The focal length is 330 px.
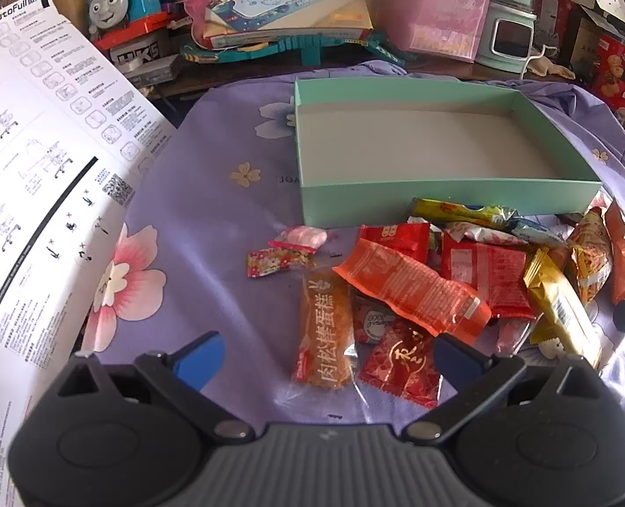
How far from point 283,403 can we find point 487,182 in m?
0.27

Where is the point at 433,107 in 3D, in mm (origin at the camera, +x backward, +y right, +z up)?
(-462, 191, 235)

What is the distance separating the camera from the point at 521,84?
1.774 feet

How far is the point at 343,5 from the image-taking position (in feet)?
1.63

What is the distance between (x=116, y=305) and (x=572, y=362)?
1.133 ft

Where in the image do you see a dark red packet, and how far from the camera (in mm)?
[401,365], 220 mm

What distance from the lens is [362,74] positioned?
1.727ft

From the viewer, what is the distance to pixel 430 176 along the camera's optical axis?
14.36 inches

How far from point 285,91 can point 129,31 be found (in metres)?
0.36

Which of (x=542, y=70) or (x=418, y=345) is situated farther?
(x=542, y=70)

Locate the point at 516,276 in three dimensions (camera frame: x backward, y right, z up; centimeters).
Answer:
(-23.2, 16.7, -1.9)

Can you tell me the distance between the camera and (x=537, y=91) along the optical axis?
51.4cm

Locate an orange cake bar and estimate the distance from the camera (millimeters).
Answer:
(324, 330), 236 millimeters

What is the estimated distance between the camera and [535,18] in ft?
1.59

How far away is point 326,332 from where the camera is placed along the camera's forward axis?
235 millimetres

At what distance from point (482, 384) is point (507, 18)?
82.1cm

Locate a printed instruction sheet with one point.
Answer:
(38, 158)

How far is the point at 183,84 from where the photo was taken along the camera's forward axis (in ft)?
1.88

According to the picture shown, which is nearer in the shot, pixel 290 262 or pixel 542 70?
pixel 290 262

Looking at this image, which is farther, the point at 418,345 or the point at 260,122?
the point at 260,122
